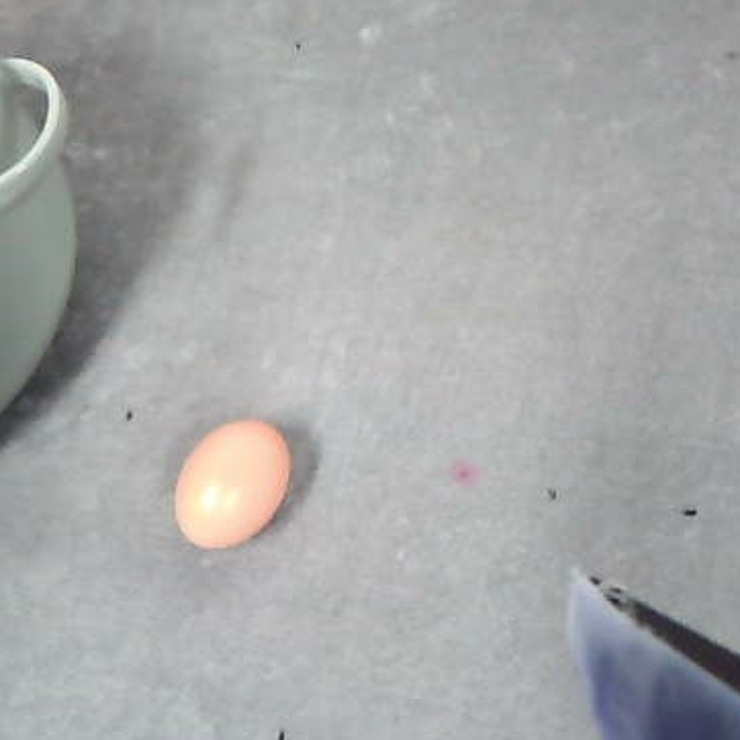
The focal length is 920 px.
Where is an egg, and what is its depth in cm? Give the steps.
Pixel: (234, 477)
Edge pixels: (234, 422), (234, 544)
Size in pixels = 544 − 422 = 122 px
Real size ≈ 5.2 cm
Distance = focal length × real size / size in pixels = 920 × 5.2 / 122 = 39.2 cm
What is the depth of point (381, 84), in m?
0.493
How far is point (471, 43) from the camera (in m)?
0.493
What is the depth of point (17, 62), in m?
0.378
